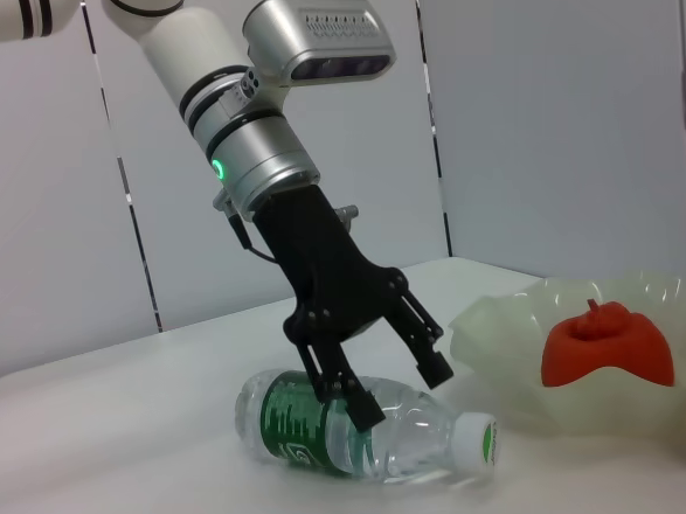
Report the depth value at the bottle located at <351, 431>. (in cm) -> That's 43.3 cm.
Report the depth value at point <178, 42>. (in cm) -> That's 42.8 cm.
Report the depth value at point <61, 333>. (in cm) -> That's 86.6 cm.
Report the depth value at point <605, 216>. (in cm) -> That's 71.1 cm.
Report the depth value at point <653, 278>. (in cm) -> That's 55.2 cm.
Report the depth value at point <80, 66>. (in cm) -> That's 82.8 cm.
